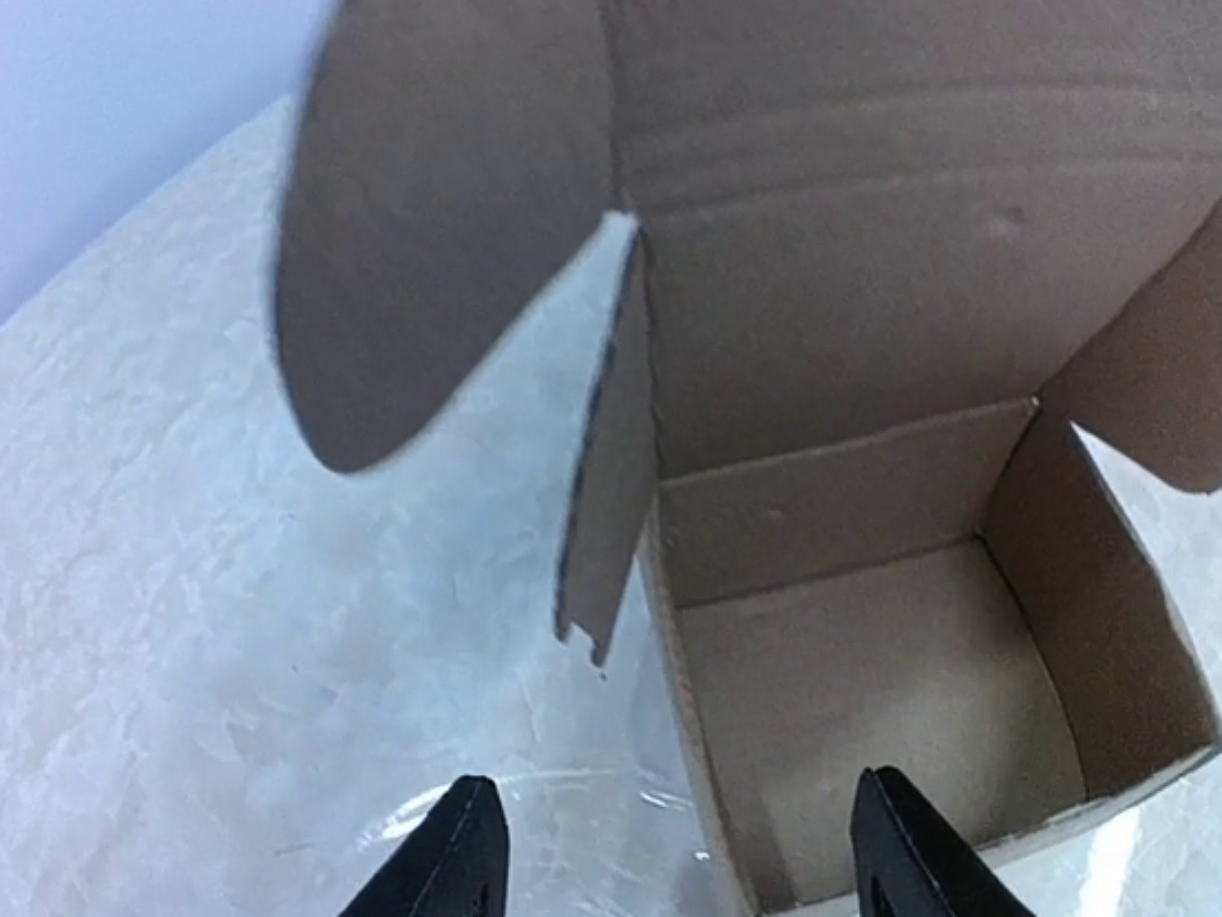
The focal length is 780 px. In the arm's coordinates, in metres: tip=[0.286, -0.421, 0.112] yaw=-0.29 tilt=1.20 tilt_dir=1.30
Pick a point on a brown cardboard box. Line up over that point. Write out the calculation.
Brown cardboard box: at (933, 142)
Going straight down, the gripper lands at: (699, 901)
Gap right in the image: about 0.036 m
Gap up in the image: about 0.057 m
Image right, in the arm's axes = (cos(yaw), sin(yaw)) = (cos(-0.29), sin(-0.29)) = (0.958, -0.286)
Image up, in the arm's axes = (-sin(yaw), cos(yaw)) = (0.286, 0.958)
Move = gap right * image right + gap up * image up = 0.036 * (0.958, -0.286) + 0.057 * (0.286, 0.958) = (0.051, 0.044) m
Target = tip + move = (0.286, -0.421) + (0.051, 0.044) = (0.337, -0.377) m
Length of the move = sqrt(0.051^2 + 0.044^2) = 0.067 m
Lined up before moving (within 0.02 m)? 0.067 >= 0.02, so no
